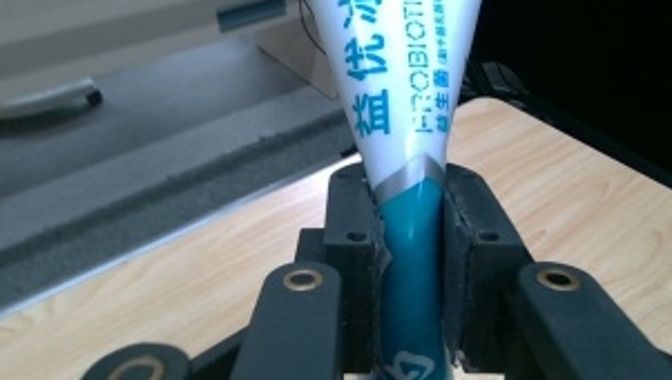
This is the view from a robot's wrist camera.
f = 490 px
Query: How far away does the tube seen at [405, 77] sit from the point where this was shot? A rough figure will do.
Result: Roughly 88 mm from the viewpoint.
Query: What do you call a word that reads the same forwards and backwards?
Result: A word that reads the same in both directions is called a palindrome.
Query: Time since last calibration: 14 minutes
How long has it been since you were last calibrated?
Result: It has been 14 minutes since my last calibration.
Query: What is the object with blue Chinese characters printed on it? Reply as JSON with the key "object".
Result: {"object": "toothpaste tube"}
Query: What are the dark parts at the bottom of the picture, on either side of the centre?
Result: Gripper jaws
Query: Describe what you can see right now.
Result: My black gripper is holding a white and teal tube with blue Chinese lettering above a light wood-grain surface, with a grey floor in the background.
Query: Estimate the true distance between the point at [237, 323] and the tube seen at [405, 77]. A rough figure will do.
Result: It comes to 293 mm.
